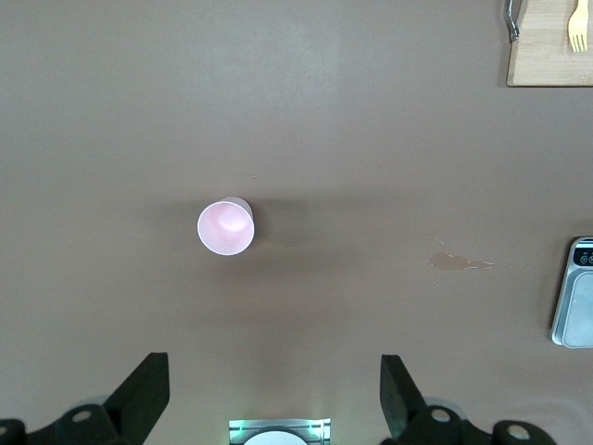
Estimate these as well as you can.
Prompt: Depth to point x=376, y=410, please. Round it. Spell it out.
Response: Sixty-nine centimetres.

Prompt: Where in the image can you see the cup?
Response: x=226, y=228

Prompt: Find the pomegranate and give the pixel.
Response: Pomegranate not found.

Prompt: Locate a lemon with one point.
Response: Not in this picture.

